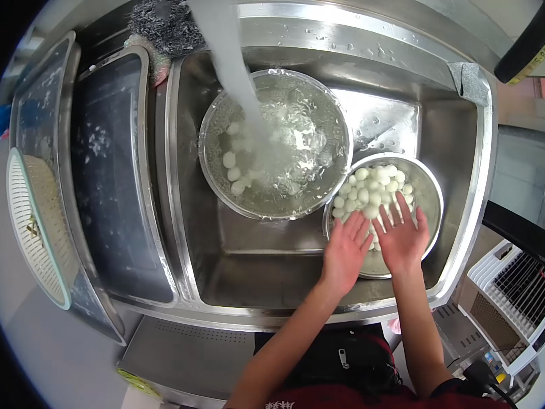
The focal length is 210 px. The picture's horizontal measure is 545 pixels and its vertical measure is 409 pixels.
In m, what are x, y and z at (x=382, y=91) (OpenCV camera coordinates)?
(0.241, -0.259, 0.376)

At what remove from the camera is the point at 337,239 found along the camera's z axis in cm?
29.1

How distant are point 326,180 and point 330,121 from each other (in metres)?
0.109

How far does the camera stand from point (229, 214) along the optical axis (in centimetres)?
46.2

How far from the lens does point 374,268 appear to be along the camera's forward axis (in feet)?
1.404

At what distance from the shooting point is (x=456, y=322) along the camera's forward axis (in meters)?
0.993

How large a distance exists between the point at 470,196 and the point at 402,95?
0.283 meters

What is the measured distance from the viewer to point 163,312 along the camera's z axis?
354 millimetres

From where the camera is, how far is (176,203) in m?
0.279

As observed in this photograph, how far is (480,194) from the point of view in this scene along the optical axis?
10.08 inches

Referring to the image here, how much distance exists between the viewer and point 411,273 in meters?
0.259

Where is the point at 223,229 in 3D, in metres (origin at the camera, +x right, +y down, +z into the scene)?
(-0.120, 0.062, 0.500)

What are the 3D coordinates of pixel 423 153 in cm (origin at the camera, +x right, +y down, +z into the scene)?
(36.0, -12.5, 39.7)

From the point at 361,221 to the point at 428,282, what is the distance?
24.3 cm

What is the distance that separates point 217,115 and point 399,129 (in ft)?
1.348

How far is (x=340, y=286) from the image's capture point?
0.276 metres

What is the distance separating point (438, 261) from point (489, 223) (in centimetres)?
16.3
